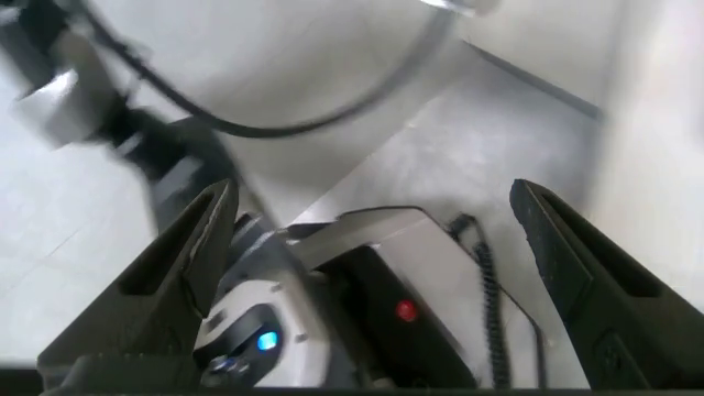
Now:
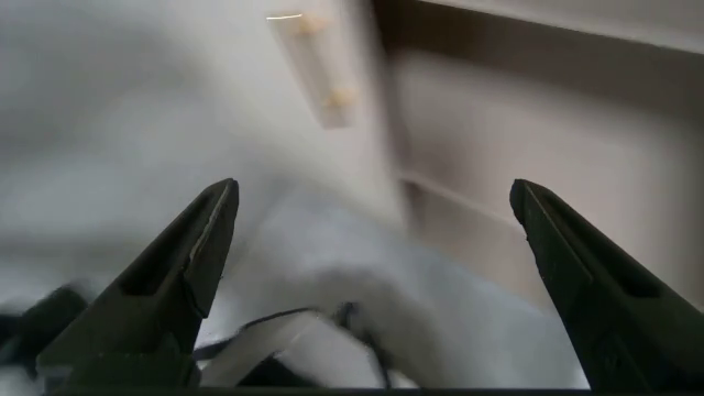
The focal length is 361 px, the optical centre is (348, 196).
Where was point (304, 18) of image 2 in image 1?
out of view
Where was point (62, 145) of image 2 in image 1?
out of view
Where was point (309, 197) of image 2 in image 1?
[467, 96]
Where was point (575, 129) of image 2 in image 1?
out of view
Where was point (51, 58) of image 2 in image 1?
out of view
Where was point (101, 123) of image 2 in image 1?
out of view
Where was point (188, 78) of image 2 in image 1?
out of view
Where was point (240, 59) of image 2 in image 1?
out of view
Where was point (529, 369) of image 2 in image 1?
out of view
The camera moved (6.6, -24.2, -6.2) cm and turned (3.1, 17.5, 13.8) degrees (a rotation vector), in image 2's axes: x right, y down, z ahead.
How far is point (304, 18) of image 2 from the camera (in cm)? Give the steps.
Match in image 1: out of view, so can't triangulate
Estimated depth: about 30.7 cm
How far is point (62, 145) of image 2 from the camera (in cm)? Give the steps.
Match in image 1: out of view, so can't triangulate
Estimated depth: about 56.6 cm
